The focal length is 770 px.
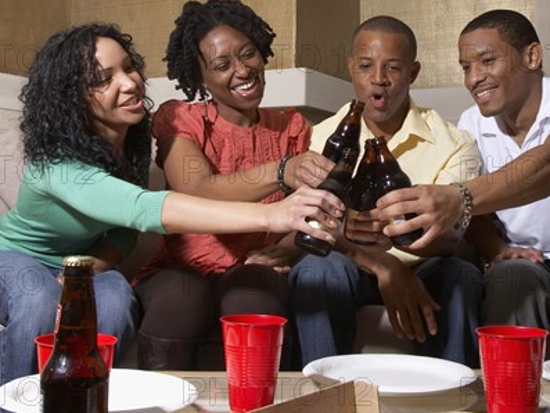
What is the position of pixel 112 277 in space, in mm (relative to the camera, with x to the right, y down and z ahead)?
(-379, 167, 1822)

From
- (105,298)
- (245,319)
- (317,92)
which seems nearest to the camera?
(245,319)

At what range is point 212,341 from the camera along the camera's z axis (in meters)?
1.87

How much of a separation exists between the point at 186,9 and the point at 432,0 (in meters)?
1.39

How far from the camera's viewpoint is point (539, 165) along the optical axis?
1592 millimetres

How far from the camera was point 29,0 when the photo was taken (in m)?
3.24

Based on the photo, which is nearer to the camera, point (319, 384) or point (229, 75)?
point (319, 384)

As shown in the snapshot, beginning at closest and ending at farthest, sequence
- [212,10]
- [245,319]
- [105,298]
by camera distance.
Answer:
[245,319] < [105,298] < [212,10]

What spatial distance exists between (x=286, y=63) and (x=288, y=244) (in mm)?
1186

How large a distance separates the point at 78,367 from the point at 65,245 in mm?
1270

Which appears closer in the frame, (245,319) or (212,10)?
(245,319)

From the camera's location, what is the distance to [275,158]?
205 cm

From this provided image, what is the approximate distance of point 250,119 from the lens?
2.10 metres

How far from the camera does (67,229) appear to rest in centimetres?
186

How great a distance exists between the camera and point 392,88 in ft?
6.44

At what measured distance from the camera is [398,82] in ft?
6.46

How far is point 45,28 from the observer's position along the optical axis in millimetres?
3322

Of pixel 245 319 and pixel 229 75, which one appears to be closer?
pixel 245 319

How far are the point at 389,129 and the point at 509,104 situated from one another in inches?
12.4

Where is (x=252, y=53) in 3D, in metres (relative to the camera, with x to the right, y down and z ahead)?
(-0.06, -0.41, 2.05)

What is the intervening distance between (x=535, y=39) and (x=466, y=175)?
0.42 meters

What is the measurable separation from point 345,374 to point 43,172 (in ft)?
3.21

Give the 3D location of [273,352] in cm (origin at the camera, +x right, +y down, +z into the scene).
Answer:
(0, 18, 95)
